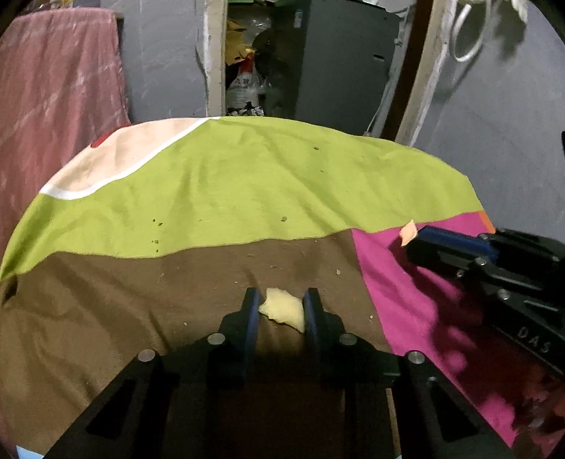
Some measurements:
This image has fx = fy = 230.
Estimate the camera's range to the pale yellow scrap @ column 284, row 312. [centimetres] 11.0
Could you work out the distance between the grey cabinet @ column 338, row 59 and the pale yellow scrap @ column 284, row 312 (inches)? 42.4
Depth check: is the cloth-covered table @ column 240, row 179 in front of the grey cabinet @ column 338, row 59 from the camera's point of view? yes
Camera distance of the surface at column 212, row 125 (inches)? 9.2
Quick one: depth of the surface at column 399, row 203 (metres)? 0.180
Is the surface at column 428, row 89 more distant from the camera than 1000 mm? no
